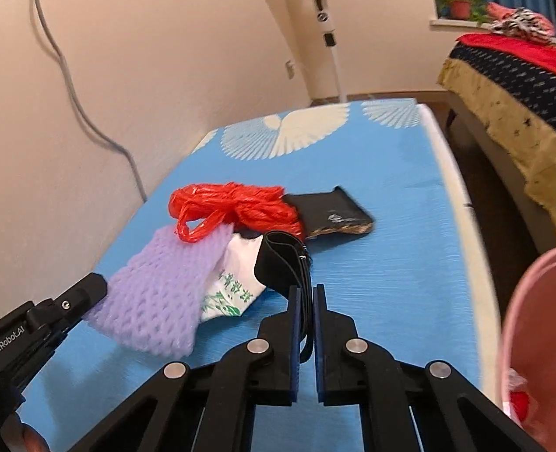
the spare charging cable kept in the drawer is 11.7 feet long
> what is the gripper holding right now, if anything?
nothing
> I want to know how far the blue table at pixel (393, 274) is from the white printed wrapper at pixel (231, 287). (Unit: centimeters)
13.0
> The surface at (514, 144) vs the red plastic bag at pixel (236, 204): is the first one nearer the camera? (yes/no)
No.
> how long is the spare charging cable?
11.7 feet
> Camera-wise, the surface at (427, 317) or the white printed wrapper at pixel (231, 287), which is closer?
surface at (427, 317)
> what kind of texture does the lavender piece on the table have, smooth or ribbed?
ribbed
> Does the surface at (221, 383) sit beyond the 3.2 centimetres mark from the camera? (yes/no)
Yes.
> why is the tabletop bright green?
it isn't green, the tabletop is blue.
